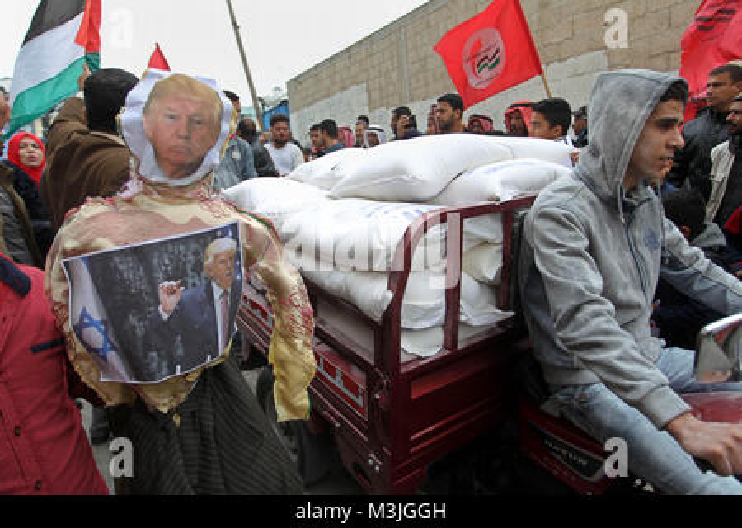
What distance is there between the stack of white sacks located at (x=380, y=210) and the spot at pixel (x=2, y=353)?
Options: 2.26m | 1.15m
1.15m
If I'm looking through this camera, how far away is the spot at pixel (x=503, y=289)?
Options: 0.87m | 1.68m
1.68m
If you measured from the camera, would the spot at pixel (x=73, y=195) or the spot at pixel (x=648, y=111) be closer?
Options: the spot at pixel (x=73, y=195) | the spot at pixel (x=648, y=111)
the spot at pixel (x=648, y=111)
